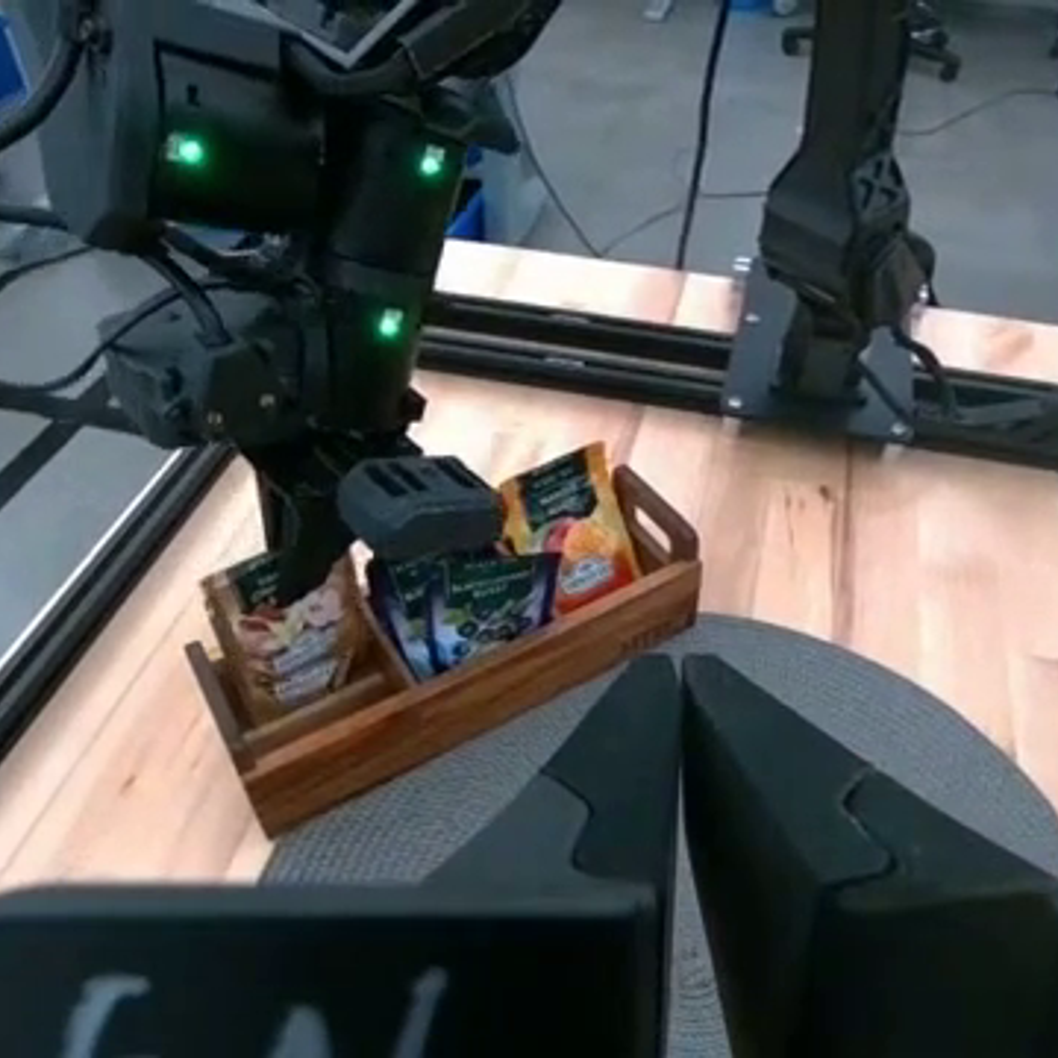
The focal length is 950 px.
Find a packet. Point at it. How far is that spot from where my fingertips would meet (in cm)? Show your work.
Where the fingertips would meet: pixel (680, 704), depth ≈ 11.0 cm
Packet: pixel (489, 598), depth ≈ 43.6 cm
Ahead = object depth − fingertip depth = 43.6 − 11.0 = 32.6 cm
Right of the fingertips ≈ -5.7 cm
Down from the fingertips ≈ 0.8 cm
Total distance = √(ahead² + right² + down²) = √(32.6² + (-5.7)² + 0.8²) = 33.1 cm
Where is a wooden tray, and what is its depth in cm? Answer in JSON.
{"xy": [392, 721], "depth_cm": 42.6}
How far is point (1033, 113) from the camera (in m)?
3.35
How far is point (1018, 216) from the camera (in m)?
2.76
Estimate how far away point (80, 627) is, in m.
0.50
